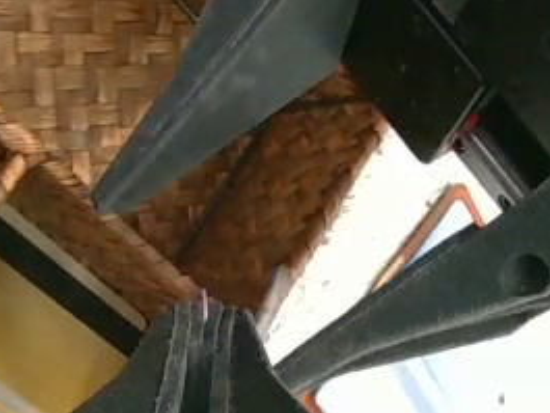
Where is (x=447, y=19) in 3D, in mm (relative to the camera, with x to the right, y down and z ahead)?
(37, -40, 176)

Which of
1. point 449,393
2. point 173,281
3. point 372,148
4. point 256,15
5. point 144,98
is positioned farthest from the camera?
point 449,393

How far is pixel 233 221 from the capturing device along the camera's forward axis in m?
0.316

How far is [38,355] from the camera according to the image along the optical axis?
258 millimetres

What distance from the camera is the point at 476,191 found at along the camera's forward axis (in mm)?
446

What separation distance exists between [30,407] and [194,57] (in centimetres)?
13.2

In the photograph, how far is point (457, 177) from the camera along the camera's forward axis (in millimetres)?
438

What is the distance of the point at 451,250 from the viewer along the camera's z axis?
0.511 feet

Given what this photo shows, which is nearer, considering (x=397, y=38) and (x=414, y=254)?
(x=397, y=38)

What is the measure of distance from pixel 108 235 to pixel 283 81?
0.068 meters

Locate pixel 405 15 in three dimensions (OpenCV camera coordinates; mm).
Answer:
(29, -43, 184)

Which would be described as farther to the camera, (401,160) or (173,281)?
(401,160)

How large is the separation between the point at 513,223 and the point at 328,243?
235mm

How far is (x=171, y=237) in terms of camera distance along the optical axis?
12.75 inches

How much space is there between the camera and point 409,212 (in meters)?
0.415

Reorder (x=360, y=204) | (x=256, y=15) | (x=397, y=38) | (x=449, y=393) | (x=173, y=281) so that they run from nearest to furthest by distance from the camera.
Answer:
1. (x=256, y=15)
2. (x=397, y=38)
3. (x=173, y=281)
4. (x=360, y=204)
5. (x=449, y=393)

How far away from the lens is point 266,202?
306mm

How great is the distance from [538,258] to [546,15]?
0.141ft

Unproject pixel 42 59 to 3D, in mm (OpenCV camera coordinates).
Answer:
(-83, -53, 289)

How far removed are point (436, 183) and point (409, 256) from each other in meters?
0.044

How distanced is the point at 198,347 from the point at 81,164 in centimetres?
18.5

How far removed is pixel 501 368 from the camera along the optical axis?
0.468 meters

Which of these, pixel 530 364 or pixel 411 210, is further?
pixel 530 364
